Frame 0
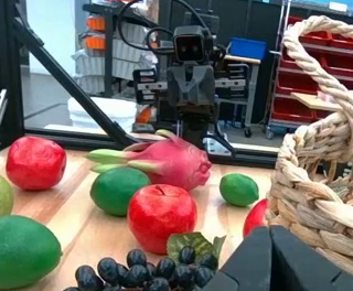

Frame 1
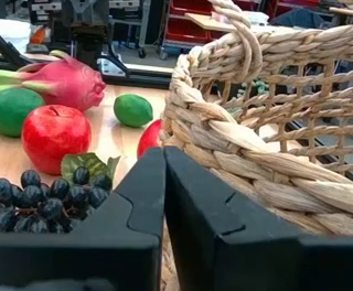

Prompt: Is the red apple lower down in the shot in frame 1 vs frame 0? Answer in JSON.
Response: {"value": "no"}

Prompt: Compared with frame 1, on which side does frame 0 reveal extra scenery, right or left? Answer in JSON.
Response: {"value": "left"}

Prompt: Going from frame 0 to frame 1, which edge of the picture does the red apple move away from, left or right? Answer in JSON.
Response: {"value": "right"}

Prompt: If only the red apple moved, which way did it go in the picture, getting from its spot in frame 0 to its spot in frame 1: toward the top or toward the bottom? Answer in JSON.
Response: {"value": "toward the top"}

